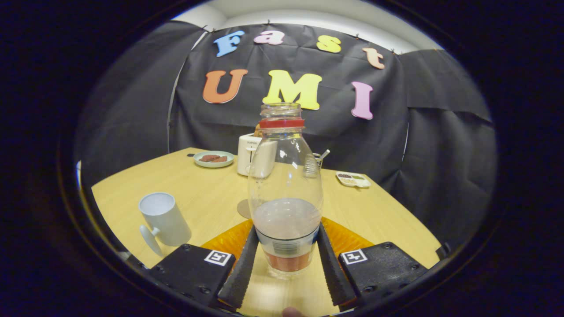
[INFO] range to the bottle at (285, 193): 10cm
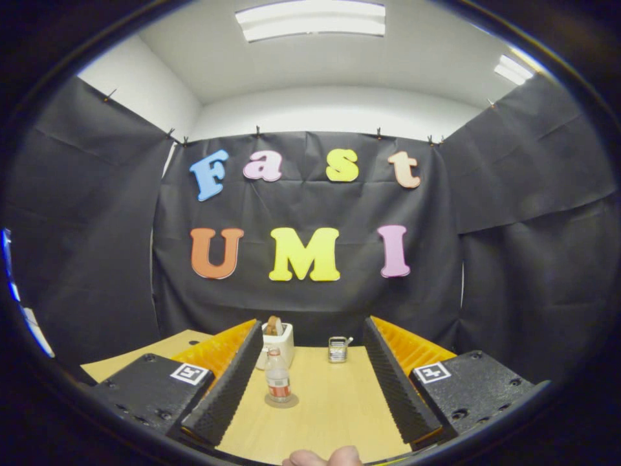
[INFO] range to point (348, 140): 124cm
